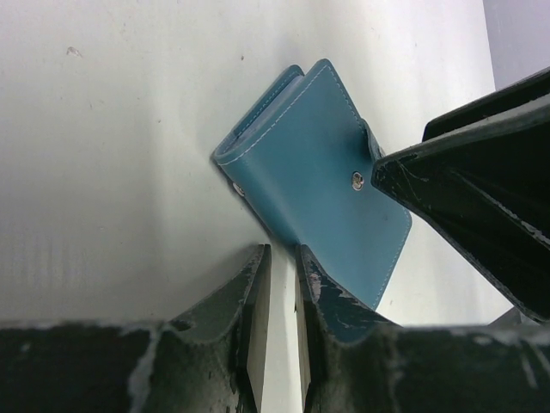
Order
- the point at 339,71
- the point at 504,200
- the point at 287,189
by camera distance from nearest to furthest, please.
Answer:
the point at 504,200, the point at 287,189, the point at 339,71

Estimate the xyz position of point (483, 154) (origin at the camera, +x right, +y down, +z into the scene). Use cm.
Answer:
(6.3, -1.6, 11.0)

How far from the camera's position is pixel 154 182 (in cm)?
12.4

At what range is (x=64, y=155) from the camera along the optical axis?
10.5cm

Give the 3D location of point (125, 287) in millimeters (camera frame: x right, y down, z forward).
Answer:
(-45, 25, 113)

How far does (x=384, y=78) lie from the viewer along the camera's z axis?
25.8cm

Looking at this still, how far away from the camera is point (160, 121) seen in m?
0.129

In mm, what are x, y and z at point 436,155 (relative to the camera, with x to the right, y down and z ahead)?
(54, -17, 123)

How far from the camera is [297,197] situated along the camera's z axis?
148 mm

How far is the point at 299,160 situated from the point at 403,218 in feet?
0.259

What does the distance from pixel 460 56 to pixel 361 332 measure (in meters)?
0.426

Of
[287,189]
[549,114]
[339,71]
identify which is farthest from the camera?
[339,71]

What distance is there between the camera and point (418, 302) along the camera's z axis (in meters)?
0.253

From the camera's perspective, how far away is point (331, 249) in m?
0.159

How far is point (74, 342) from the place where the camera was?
0.033 meters

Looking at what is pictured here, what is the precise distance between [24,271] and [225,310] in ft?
0.177

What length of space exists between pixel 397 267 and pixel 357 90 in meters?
0.115

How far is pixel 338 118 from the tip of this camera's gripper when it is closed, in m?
0.066

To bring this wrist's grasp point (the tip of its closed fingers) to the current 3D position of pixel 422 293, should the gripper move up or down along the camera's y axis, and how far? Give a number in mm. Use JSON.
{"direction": "down", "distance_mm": 43}

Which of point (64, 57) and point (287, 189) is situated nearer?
point (64, 57)

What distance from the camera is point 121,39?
4.81 inches

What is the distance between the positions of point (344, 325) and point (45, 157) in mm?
89

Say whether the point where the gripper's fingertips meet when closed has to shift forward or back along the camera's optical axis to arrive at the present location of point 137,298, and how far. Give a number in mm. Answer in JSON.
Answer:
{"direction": "back", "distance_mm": 34}

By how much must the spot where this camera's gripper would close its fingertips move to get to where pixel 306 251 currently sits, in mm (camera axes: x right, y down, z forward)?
(9, -3, -15)

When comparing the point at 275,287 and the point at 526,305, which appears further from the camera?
the point at 275,287

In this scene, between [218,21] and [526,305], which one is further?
[218,21]

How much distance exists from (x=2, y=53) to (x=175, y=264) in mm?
76
